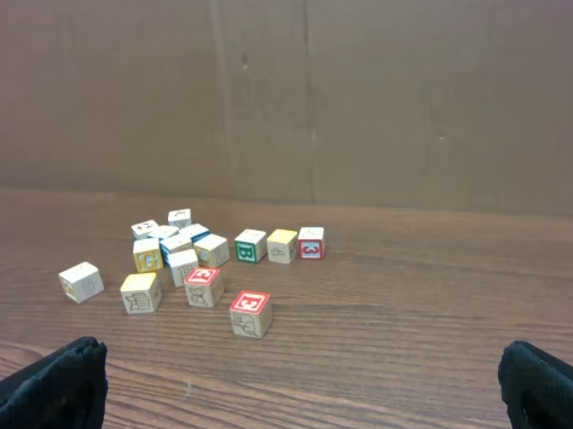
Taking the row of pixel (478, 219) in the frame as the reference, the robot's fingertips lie below it.
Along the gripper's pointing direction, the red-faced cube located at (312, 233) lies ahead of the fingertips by 14.4 inches.
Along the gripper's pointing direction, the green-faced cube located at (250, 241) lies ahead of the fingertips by 14.1 inches.
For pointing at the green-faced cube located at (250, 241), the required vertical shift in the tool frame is down.
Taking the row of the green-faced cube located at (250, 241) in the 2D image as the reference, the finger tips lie below it.
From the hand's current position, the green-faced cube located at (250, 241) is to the left.
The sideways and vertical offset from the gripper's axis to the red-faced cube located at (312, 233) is 0.1 inches left and 6.0 inches down.
